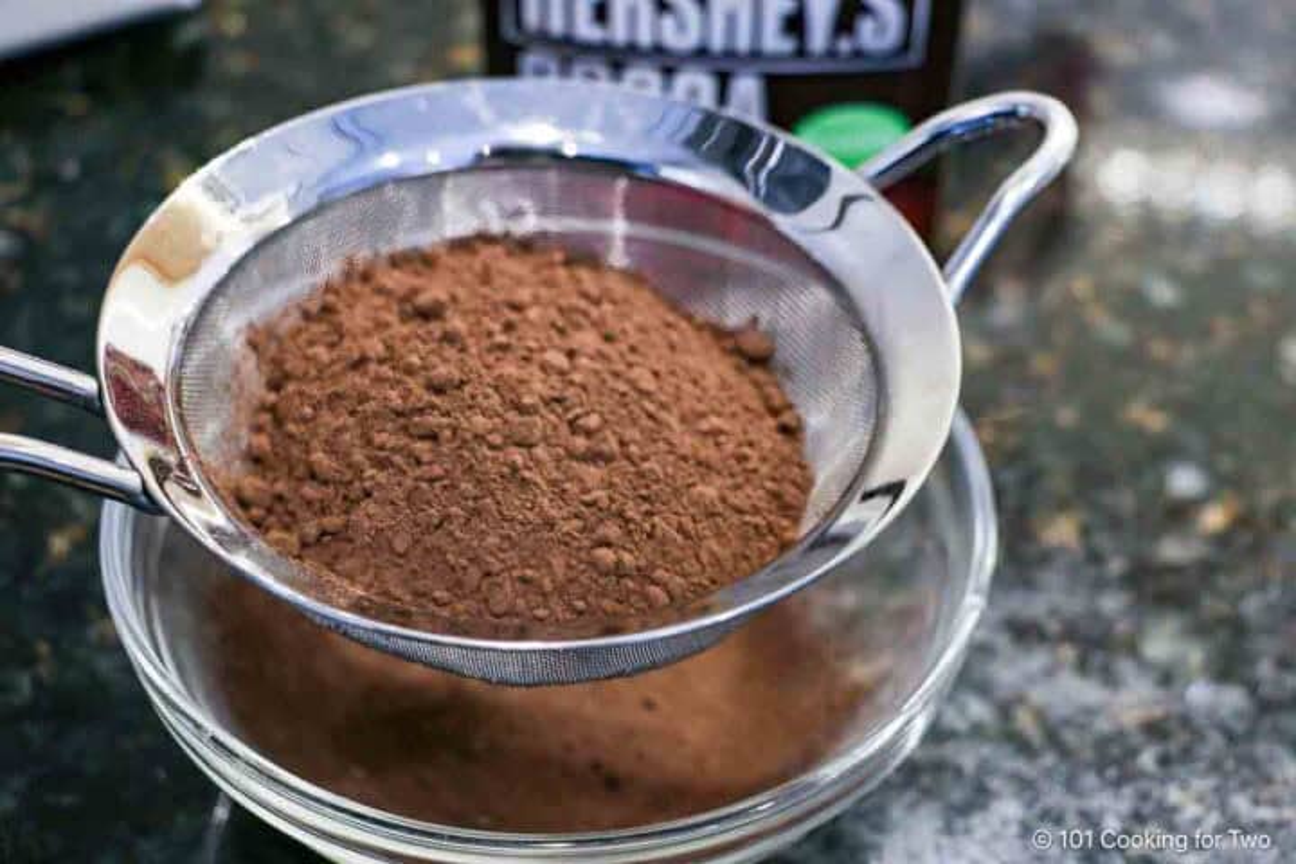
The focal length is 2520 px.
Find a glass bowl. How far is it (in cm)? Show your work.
Location: (848, 609)
Opposite edges: (164, 724), (963, 652)
Span in pixels = sqrt((963 - 164)^2 + (724 - 652)^2) = 802 px
Real span ≈ 15.3 cm
Distance = focal length * real span / span in pixels = 2520 * 15.3 / 802 = 48.1 cm
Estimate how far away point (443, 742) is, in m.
0.485
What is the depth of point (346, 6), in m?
0.700
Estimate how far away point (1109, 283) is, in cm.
61.3
